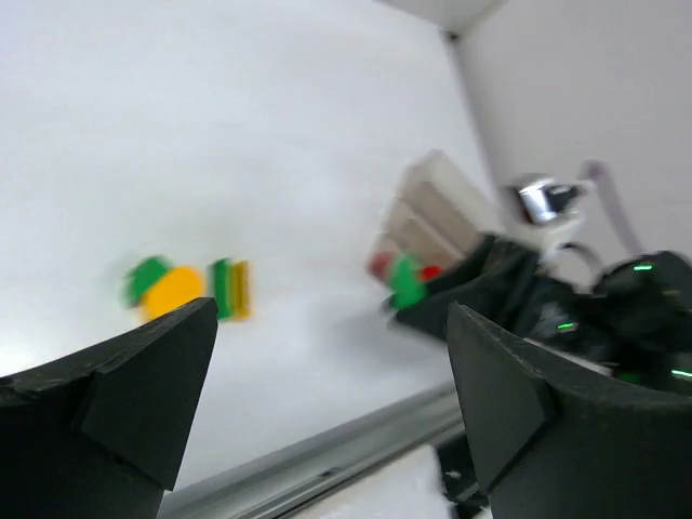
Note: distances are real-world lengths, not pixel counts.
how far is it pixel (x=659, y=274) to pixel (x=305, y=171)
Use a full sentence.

The vector from pixel (x=659, y=274) to pixel (x=305, y=171) has a length of 420 mm.

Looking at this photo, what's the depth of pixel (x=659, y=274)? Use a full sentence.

By my estimate, pixel (x=659, y=274) is 302 mm from the camera.

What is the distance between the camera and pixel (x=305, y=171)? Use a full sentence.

Along the camera's viewing axis, pixel (x=305, y=171) is 584 mm out.

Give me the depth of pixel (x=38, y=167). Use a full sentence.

Pixel (x=38, y=167) appears at a camera distance of 392 mm.

